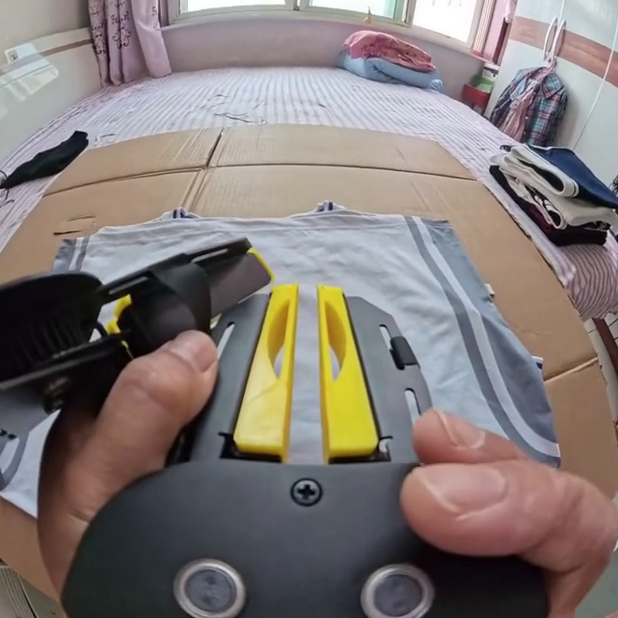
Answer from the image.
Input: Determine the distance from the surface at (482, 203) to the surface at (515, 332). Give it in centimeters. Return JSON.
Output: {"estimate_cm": 42.5}
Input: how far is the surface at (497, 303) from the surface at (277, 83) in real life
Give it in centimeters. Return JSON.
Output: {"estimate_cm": 177.3}
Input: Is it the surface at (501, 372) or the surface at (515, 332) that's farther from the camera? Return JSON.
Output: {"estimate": "surface at (515, 332)"}
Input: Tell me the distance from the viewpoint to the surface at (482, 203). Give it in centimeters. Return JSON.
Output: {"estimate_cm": 60.3}
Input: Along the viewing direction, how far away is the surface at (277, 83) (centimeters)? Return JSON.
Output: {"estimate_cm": 129.3}
